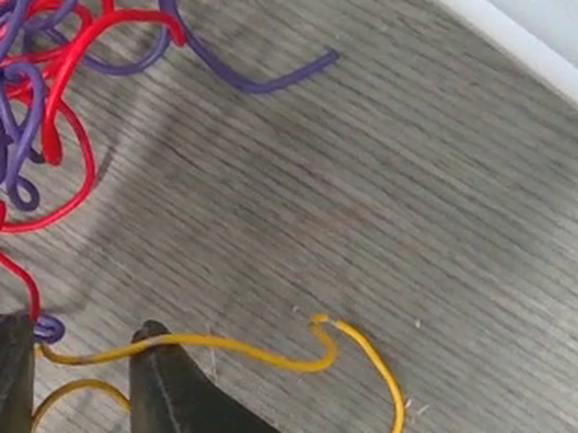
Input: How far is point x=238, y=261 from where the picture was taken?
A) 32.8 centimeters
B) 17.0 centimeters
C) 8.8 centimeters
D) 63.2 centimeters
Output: B) 17.0 centimeters
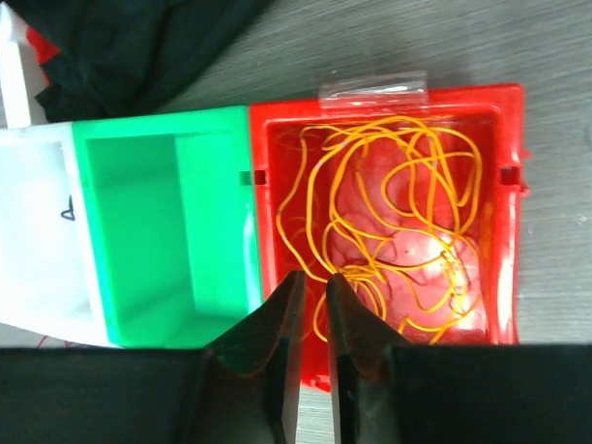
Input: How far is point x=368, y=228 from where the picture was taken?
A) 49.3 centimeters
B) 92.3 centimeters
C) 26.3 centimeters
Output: C) 26.3 centimeters
